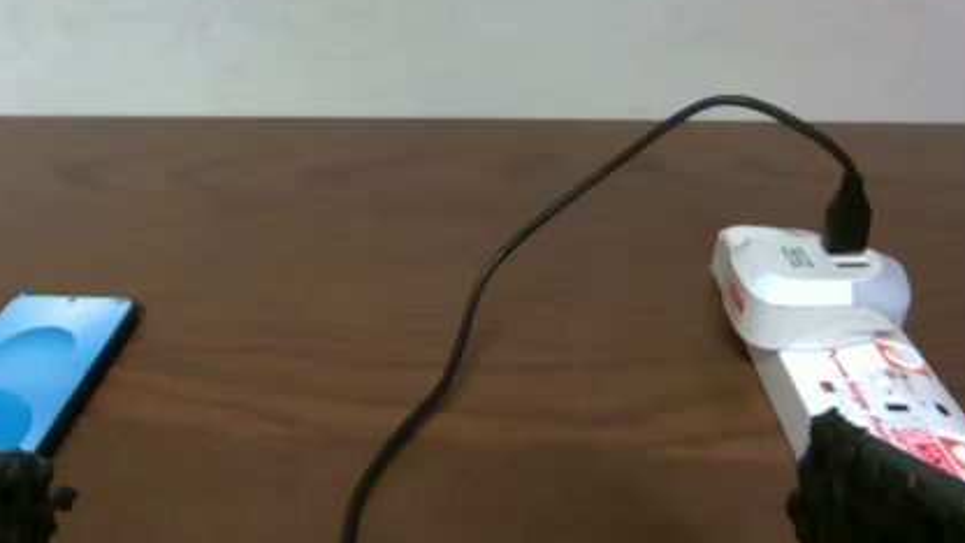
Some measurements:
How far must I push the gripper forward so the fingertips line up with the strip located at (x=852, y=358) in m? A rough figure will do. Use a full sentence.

The approach-axis offset between the TCP and the strip located at (x=852, y=358) is 0.19 m.

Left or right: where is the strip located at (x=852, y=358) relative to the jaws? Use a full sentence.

Measured against the claw, the strip located at (x=852, y=358) lies right.

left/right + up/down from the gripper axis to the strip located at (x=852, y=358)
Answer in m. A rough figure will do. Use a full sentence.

The in-plane displacement from the gripper axis to the strip located at (x=852, y=358) amounts to 0.19 m to the right and 0.10 m down.

